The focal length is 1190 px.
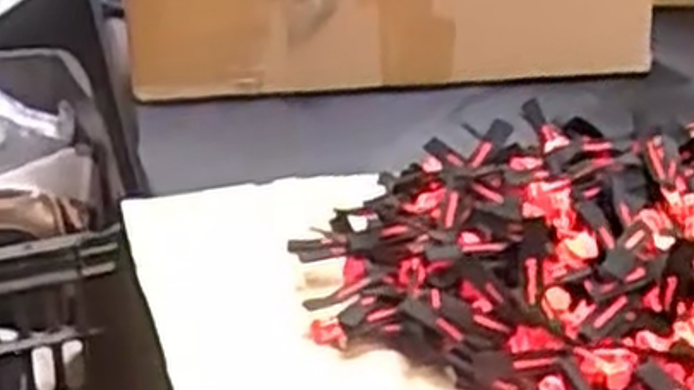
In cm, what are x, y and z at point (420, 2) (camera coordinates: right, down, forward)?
(5.5, -14.5, 89.0)

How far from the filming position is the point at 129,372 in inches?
33.43

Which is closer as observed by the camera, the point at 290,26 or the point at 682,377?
the point at 682,377

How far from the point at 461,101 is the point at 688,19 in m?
0.315

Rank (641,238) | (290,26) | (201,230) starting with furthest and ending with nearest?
1. (290,26)
2. (201,230)
3. (641,238)

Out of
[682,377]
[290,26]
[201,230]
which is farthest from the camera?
[290,26]

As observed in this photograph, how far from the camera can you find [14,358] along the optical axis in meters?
0.820

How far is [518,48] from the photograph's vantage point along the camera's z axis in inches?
36.32

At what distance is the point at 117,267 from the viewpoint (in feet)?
2.672

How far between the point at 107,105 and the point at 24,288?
0.353 meters

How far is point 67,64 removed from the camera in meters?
1.166

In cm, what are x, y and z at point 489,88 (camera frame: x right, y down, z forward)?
(11.2, -8.4, 93.6)

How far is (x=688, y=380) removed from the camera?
52.6 centimetres

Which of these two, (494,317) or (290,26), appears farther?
(290,26)

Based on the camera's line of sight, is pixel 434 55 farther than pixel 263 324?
Yes

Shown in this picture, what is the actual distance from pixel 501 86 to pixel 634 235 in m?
0.371

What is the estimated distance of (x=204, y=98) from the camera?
2.994 ft

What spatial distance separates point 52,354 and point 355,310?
32.8 cm

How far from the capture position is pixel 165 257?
668mm

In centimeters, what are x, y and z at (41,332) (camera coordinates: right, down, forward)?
(-21.1, 9.5, 83.0)

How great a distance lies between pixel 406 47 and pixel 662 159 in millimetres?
318

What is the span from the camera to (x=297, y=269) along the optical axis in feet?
2.142

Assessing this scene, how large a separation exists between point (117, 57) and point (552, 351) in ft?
2.168
